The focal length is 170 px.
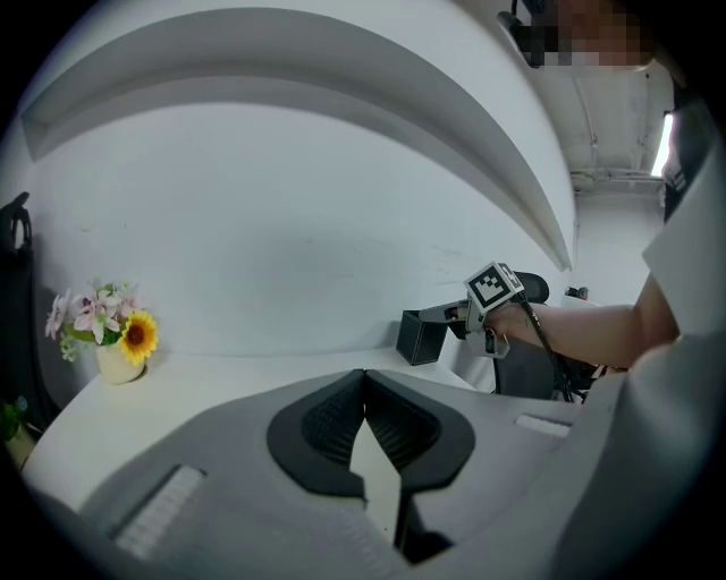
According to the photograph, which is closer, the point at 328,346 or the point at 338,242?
the point at 338,242

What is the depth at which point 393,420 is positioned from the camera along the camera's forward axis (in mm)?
77

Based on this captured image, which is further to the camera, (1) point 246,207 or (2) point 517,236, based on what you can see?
(2) point 517,236

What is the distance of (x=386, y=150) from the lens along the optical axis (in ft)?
1.179

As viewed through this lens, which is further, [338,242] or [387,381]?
[338,242]

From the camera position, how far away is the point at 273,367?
1.032 feet

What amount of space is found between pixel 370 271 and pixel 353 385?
0.338 m

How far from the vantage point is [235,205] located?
267mm

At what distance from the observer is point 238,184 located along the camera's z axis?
259 millimetres

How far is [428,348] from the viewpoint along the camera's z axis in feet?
1.280

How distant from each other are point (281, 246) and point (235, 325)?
196mm

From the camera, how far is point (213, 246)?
26.5 cm

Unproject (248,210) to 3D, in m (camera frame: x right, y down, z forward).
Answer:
(-0.221, -0.152, 0.280)

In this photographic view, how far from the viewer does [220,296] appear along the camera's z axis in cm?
28.8

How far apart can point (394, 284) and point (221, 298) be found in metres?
0.404

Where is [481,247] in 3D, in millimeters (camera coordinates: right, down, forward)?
(466, -160, 586)

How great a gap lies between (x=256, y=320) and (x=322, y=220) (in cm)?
25.5
